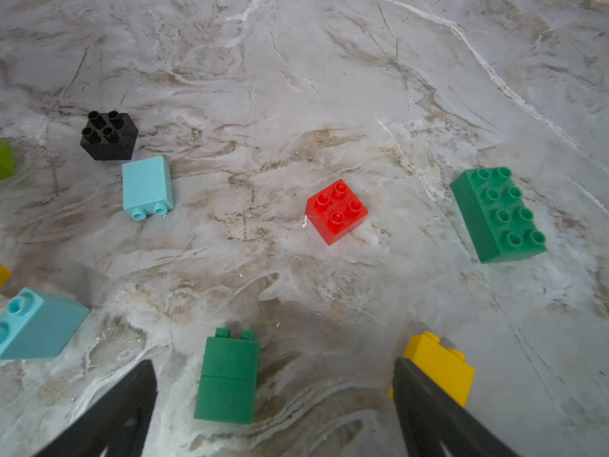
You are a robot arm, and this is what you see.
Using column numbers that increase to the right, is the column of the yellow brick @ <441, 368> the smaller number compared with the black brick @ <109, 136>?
no
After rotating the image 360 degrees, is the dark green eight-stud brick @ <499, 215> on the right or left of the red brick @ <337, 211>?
right
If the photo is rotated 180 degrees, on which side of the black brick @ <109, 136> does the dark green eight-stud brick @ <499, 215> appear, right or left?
left
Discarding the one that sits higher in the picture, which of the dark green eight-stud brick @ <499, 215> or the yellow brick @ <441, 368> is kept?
the yellow brick
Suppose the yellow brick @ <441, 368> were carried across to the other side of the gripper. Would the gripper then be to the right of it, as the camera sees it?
yes
